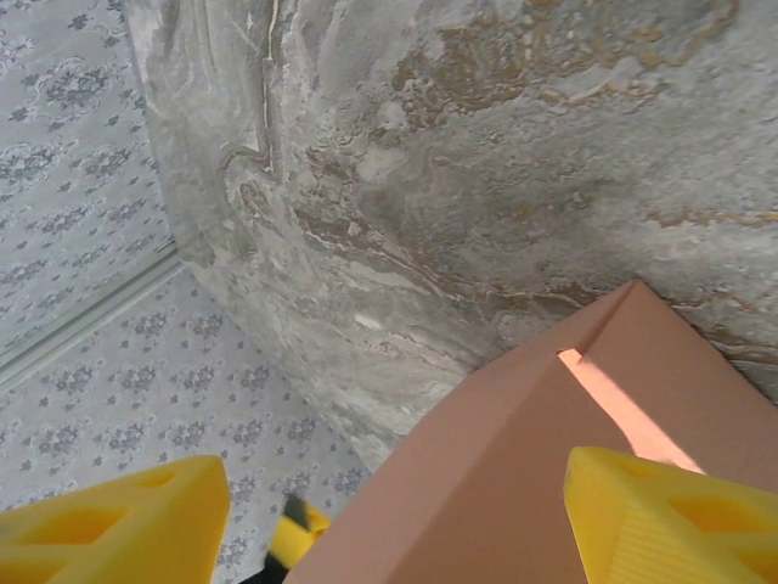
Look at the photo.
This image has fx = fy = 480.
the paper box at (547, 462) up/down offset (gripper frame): down: 2.5 cm
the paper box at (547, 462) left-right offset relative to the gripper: right: 4.2 cm
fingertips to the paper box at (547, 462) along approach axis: 2.7 cm
